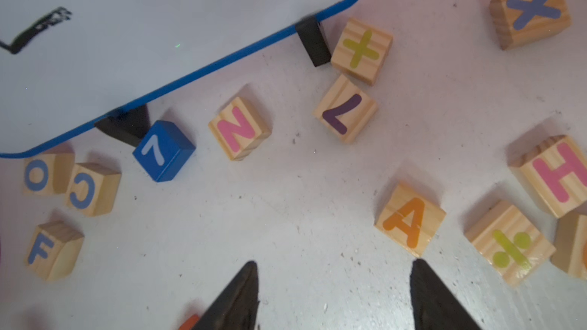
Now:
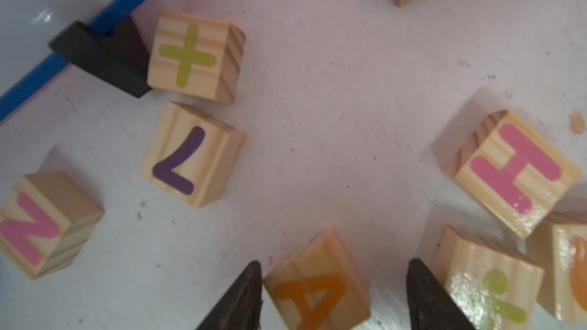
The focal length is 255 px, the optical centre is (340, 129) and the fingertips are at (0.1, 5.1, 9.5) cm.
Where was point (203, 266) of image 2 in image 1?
[329, 184]
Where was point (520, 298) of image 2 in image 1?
[534, 254]
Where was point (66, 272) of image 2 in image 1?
[240, 164]
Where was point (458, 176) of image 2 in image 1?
[522, 168]
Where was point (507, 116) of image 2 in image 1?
[565, 138]
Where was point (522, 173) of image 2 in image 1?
[566, 176]
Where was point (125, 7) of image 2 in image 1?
[332, 11]
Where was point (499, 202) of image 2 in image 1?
[547, 190]
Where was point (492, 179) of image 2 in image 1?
[545, 175]
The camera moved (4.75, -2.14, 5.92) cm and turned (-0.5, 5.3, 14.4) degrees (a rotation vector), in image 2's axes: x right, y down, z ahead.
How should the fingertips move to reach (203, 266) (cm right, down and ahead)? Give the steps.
Match in image 1: (329, 184)
Lens distortion: small
Without the rotation = (329, 184) rotated by (0.5, -5.3, -14.4) degrees = (319, 186)
Parallax in x = 319 - 203 = 116 px
Pixels from centre = 319 - 340 = -21 px
Depth = (focal length * move right - pixels from centre * move ahead) / parallax = (255 * 4.75 - (-21) * 5.92) / 116 = (1211.25 - (-124.32)) / 116 = 1335.57 / 116 = 11.5 cm
Right of the camera: about -6.2 cm
Down from the camera: about 5.8 cm
From the fingertips = (right, down, depth) - fingertips = (-6.2, 5.8, 11.5) - (0.1, 5.1, 9.5) = (-6.3, 0.7, 2.0) cm
Between the fingers? no
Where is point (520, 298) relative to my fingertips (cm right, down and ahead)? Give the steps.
Match in image 1: (534, 254)
Lens distortion: small
Without the rotation = (534, 254) rotated by (0.5, -5.3, -14.4) degrees = (521, 197)
Parallax in y = 197 - 298 = -101 px
Pixels from centre = 197 - 129 = 68 px
Depth = (focal length * move down - pixels from centre * move ahead) / parallax = (255 * (-2.14) - 68 * 5.92) / (-101) = (-545.7 - 402.56) / (-101) = -948.26 / (-101) = 9.4 cm
Right of the camera: about 6.7 cm
Down from the camera: about 5.8 cm
From the fingertips = (right, down, depth) - fingertips = (6.7, 5.8, 9.4) - (0.1, 5.1, 9.5) = (6.6, 0.7, -0.1) cm
Between the fingers? no
